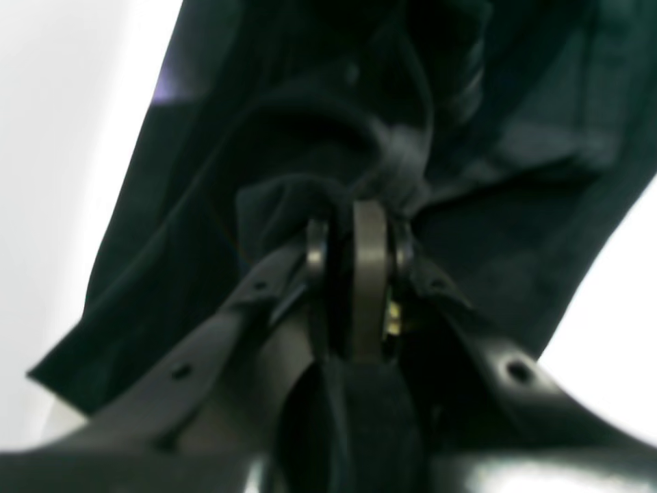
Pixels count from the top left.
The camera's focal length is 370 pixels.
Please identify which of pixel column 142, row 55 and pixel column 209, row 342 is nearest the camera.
Pixel column 209, row 342

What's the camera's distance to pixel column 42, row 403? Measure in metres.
About 0.250 meters

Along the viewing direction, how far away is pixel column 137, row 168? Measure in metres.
About 0.206 meters

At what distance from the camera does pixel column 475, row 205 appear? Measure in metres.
About 0.173 meters

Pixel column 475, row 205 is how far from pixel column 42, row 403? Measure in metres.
About 0.292 meters

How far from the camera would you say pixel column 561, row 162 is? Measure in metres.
About 0.157 meters

